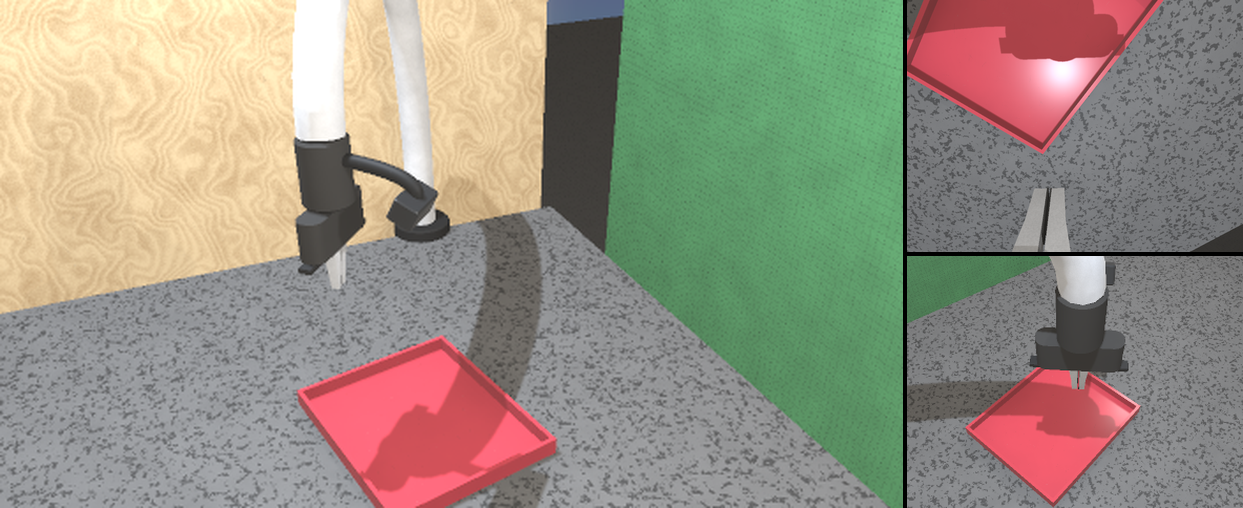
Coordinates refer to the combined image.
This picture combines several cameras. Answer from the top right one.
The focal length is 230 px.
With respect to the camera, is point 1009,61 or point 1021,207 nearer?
point 1009,61

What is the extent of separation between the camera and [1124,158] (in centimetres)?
34.7

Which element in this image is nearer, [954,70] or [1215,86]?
[954,70]

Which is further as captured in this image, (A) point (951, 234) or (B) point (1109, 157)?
(A) point (951, 234)

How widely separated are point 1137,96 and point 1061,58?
0.11m

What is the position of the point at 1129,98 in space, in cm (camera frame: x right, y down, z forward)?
(7.2, -3.6, 30.6)

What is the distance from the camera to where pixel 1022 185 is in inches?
14.30

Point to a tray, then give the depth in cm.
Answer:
(1022, 52), 27.3 cm

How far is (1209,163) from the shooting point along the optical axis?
1.169 feet

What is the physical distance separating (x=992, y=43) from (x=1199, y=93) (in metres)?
0.27

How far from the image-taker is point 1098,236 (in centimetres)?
41.8

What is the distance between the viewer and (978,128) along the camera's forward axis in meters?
0.32

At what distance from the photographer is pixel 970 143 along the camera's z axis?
1.074 ft

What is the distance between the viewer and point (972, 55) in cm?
27.3

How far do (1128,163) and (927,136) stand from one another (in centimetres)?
29.2

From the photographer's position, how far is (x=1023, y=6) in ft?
0.83

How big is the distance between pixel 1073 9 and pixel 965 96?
171 millimetres

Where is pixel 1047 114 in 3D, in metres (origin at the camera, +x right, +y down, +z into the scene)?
(-0.036, -0.016, 0.308)
